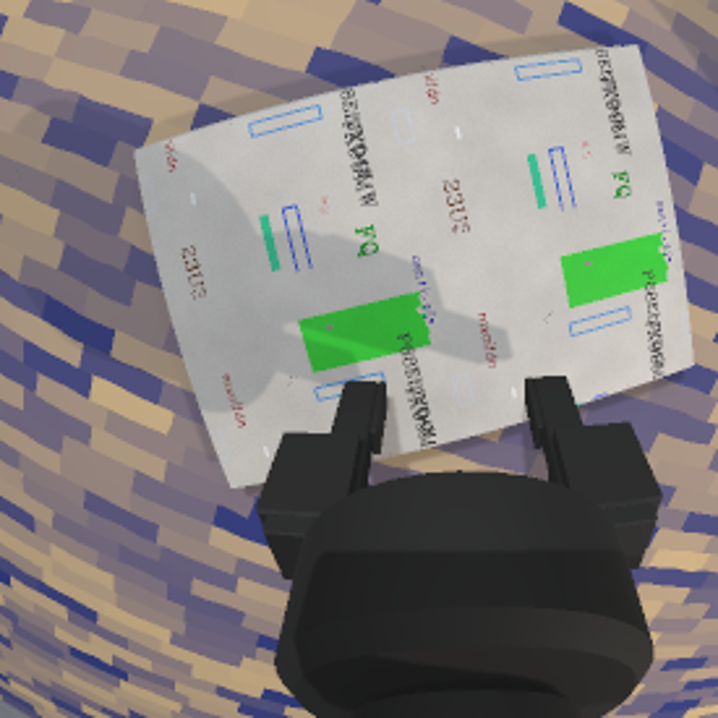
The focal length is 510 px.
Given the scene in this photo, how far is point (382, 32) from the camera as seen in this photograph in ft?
0.527

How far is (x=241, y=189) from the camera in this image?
0.551ft

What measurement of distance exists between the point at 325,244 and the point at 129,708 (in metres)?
0.326

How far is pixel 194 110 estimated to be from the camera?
0.563ft

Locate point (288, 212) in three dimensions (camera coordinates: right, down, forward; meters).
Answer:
(-0.025, -0.049, 0.170)

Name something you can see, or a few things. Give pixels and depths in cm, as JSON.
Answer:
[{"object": "book", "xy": [421, 251], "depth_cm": 17.1}]

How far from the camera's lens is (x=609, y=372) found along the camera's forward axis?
0.590ft

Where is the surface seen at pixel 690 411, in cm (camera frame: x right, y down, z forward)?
(14.7, 2.9, 19.6)

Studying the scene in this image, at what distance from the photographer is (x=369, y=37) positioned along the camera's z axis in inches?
6.35

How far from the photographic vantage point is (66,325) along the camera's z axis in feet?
0.646

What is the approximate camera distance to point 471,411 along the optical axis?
0.186 m

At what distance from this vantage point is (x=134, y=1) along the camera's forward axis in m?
0.160

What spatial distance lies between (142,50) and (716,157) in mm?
244
